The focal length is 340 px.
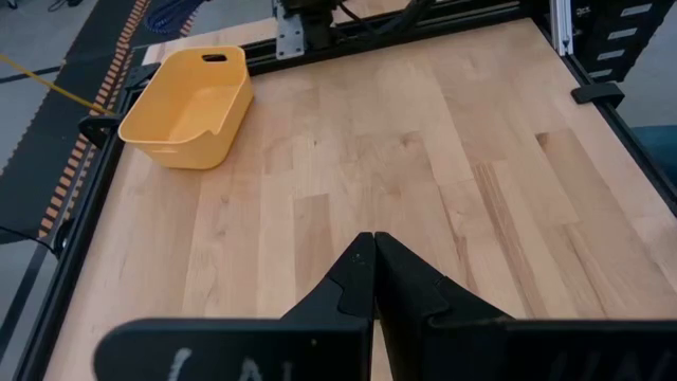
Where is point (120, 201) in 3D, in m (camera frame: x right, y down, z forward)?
(-0.332, 0.012, 0.510)

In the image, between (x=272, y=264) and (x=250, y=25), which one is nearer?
(x=272, y=264)

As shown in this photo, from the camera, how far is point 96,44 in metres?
2.462

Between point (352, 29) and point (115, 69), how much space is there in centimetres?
229.2

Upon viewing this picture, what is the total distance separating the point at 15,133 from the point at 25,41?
1157 millimetres

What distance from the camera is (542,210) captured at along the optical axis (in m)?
0.386

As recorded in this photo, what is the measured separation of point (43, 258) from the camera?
152.6 cm

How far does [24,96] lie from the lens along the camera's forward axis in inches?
89.21

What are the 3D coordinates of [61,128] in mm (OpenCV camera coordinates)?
(-1657, -385, 2009)

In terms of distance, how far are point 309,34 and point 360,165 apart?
0.883 feet

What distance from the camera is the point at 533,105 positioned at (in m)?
0.467

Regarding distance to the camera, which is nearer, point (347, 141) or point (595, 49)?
point (347, 141)

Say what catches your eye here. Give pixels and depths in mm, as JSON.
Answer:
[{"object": "bin", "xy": [190, 106], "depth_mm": 598}]

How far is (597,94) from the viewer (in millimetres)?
449

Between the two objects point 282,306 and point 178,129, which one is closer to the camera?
point 282,306

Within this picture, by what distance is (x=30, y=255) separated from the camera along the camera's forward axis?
1.549 meters

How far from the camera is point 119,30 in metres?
2.513

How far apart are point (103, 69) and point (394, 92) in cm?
251.4
